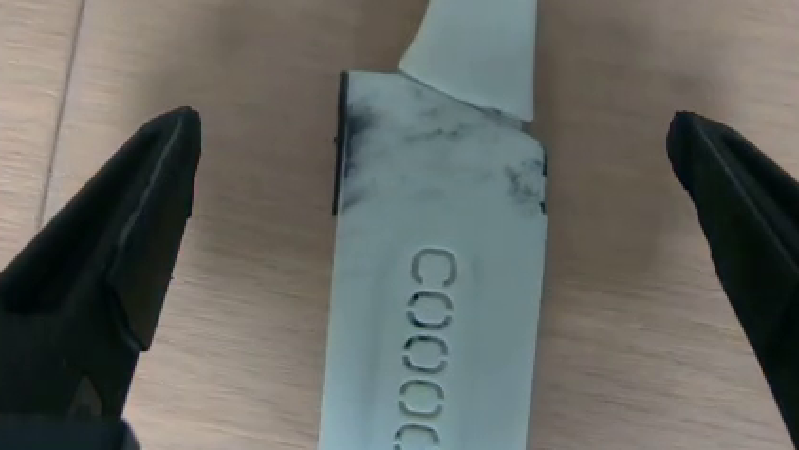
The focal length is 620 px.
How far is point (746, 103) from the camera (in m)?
0.16
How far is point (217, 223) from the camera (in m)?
0.15
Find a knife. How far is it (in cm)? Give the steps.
Location: (441, 211)
Edge pixels: (339, 130), (538, 142)
Span in pixels = sqrt((538 - 339)^2 + (142 - 130)^2) = 199 px
True span: about 4.3 cm
Depth = focal length * true span / span in pixels = 620 * 4.3 / 199 = 13.4 cm
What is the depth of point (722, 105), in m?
0.16
